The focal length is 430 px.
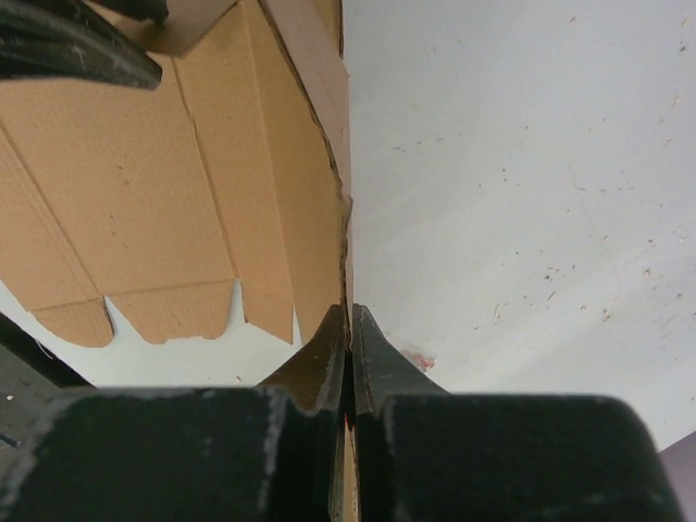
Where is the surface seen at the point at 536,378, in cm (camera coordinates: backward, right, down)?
(-41.0, 18.2, 11.2)

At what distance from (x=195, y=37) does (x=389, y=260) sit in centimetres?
20.7

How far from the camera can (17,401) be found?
312 mm

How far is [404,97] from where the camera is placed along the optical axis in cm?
28.3

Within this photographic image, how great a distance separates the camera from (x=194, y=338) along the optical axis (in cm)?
32.7

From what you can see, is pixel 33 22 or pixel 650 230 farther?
pixel 650 230

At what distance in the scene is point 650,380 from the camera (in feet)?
1.469

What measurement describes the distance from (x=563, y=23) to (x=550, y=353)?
0.916 feet

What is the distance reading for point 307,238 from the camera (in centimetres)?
28.5

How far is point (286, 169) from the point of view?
25.9cm

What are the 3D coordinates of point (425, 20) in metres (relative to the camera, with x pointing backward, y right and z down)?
(-0.268, 0.048, -0.156)

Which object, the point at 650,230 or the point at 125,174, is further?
the point at 650,230

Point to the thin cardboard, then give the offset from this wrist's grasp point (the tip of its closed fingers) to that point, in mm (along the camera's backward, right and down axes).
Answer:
(163, 163), offset (-102, -110, -77)

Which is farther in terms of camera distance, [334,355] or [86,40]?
[86,40]

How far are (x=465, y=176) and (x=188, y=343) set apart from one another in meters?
0.246

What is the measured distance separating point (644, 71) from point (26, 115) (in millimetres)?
407

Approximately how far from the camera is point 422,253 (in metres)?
0.331

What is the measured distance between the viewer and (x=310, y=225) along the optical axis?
0.280 metres
